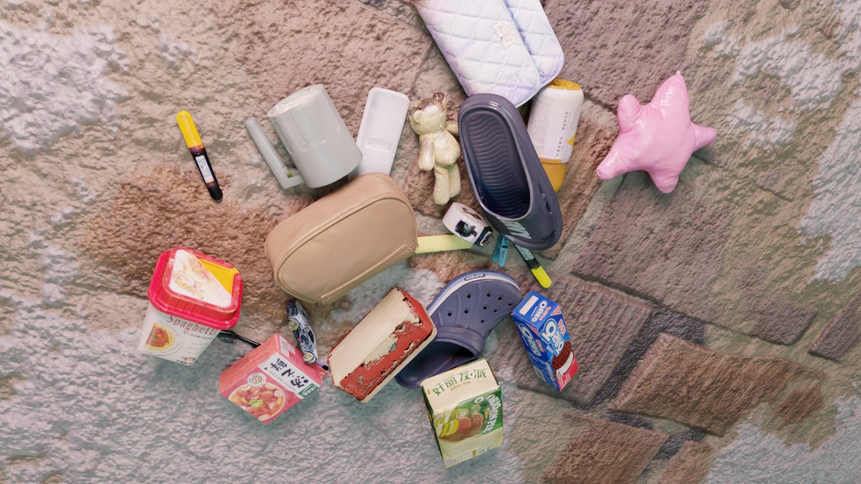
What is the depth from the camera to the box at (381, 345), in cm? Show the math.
Opposite edges: (337, 388), (422, 305)
Physical span across the line of sight ≈ 18.1 cm
Apparent span = √((422 − 337)² + (388 − 305)²) = 119 px
Focal length ≈ 620 px
Distance = focal length × physical span ÷ apparent span = 620 × 18.1 ÷ 119 = 94.3 cm
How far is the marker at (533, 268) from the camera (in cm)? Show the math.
Opposite edges: (516, 244), (546, 288)
Physical span across the line of sight ≈ 8.6 cm
Apparent span = √((546 − 516)² + (288 − 244)²) = 53 px
Distance = focal length × physical span ÷ apparent span = 620 × 8.6 ÷ 53 = 100.6 cm
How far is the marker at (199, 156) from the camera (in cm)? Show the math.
Opposite edges: (181, 111), (218, 201)
Physical span across the line of sight ≈ 12.4 cm
Apparent span = √((218 − 181)² + (201 − 111)²) = 97 px
Distance = focal length × physical span ÷ apparent span = 620 × 12.4 ÷ 97 = 79.3 cm
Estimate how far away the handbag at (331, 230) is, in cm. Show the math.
Opposite edges: (275, 281), (409, 201)
Physical span across the line of sight ≈ 21.4 cm
Apparent span = √((409 − 275)² + (281 − 201)²) = 156 px
Distance = focal length × physical span ÷ apparent span = 620 × 21.4 ÷ 156 = 85.1 cm
